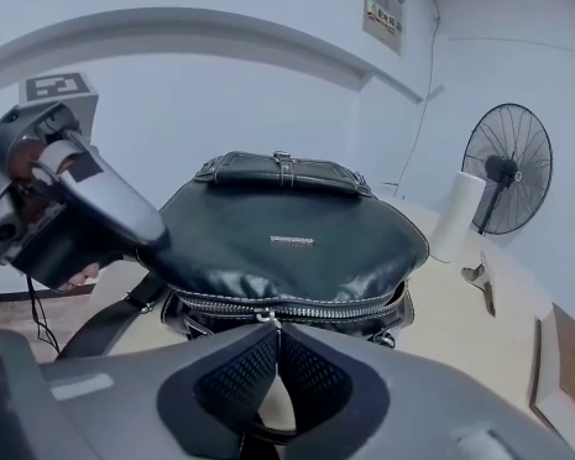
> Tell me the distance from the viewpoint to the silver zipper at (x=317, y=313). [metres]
That's 0.117 m.
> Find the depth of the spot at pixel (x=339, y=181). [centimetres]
Roughly 24.1 cm.
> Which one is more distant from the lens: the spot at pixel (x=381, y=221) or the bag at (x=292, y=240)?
the spot at pixel (x=381, y=221)
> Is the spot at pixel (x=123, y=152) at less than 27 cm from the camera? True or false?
false
